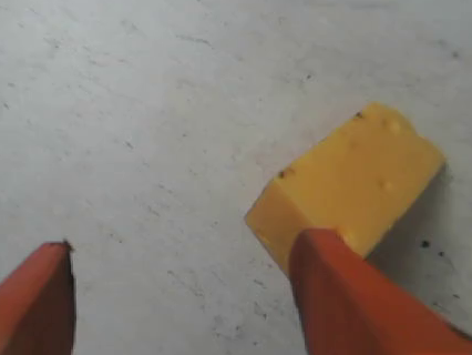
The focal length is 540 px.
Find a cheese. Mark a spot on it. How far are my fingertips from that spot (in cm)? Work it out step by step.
Where the fingertips would meet: pixel (189, 283), depth ≈ 12.0 cm
Cheese: pixel (351, 176), depth ≈ 17.0 cm
Ahead = object depth - fingertip depth = 17.0 - 12.0 = 5.0 cm
Right of the fingertips ≈ 5.1 cm
Down from the fingertips ≈ -1.9 cm
Total distance = sqrt(ahead^2 + right^2 + down^2) = sqrt(5.0^2 + 5.1^2 + (-1.9)^2) = 7.4 cm
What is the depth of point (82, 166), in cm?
22.0
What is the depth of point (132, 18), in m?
0.229
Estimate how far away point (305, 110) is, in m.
0.207
